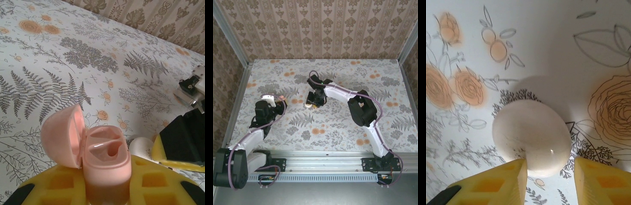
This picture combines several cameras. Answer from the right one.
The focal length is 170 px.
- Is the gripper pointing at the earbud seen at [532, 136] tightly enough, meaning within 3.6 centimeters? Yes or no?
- Yes.
